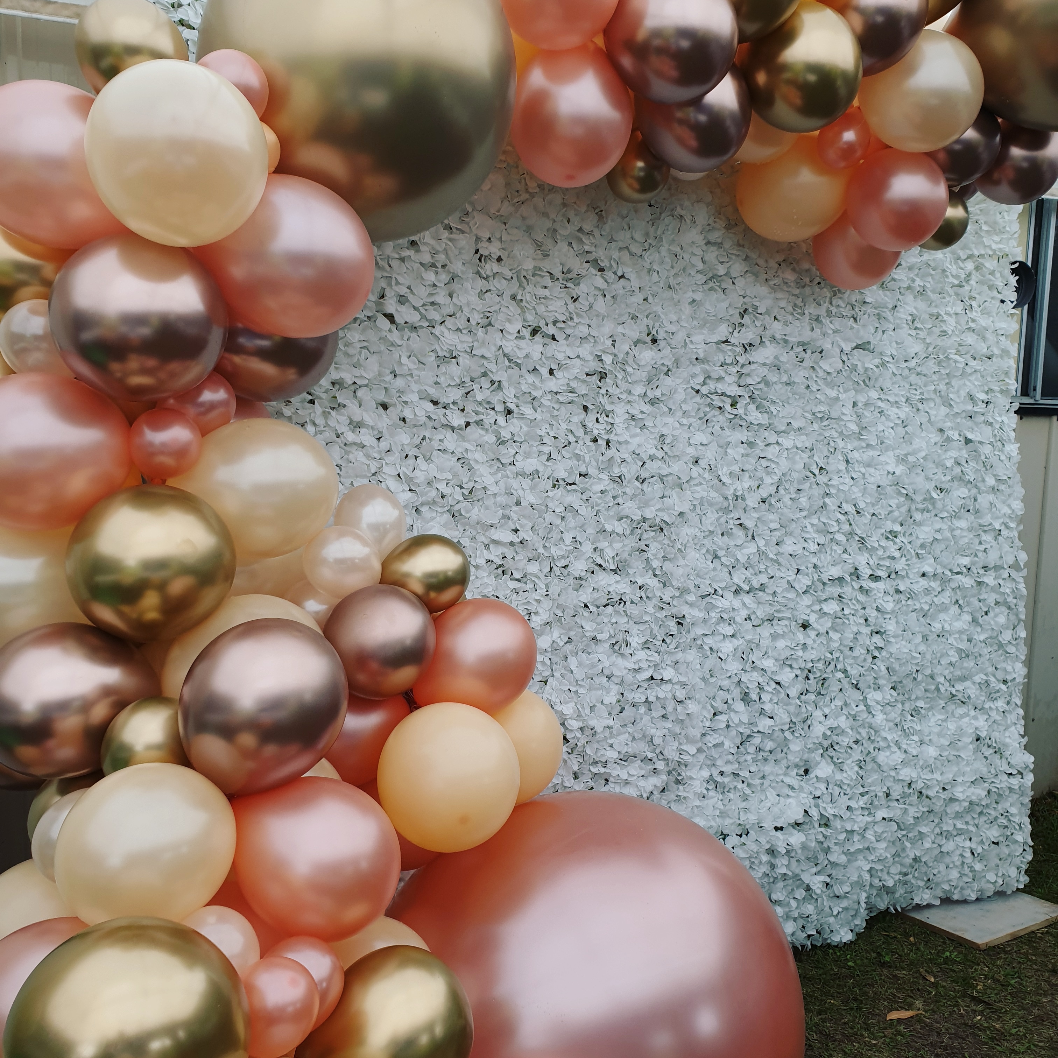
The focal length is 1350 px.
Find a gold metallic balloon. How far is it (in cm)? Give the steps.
Position in the image: (149, 563)
Endpoints: (69, 578), (234, 546)
Apparent size = √((234 - 69)² + (578 - 546)²) = 168 px
Actual size ≈ 24.1 cm
Distance = focal length · actual size / apparent size = 1350 · 24.1 / 168 = 193.7 cm
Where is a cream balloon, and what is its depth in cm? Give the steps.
Position in the image: (176, 152)
Endpoints: (117, 76), (235, 228)
Apparent size = √((235 - 117)² + (228 - 76)²) = 192 px
Actual size ≈ 26.7 cm
Distance = focal length · actual size / apparent size = 1350 · 26.7 / 192 = 187.7 cm
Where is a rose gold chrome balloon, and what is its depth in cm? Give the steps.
Position in the image: (262, 705)
Endpoints: (207, 777), (317, 633)
Apparent size = √((317 - 207)² + (777 - 633)²) = 181 px
Actual size ≈ 25.0 cm
Distance = focal length · actual size / apparent size = 1350 · 25.0 / 181 = 186.5 cm
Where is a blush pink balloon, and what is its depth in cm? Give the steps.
Position in the image: (293, 261)
Endpoints: (220, 287), (366, 236)
Apparent size = √((366 - 220)² + (287 - 236)²) = 155 px
Actual size ≈ 23.1 cm
Distance = focal length · actual size / apparent size = 1350 · 23.1 / 155 = 201.2 cm
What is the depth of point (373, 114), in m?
2.065
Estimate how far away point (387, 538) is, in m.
2.413
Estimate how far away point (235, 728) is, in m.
1.831
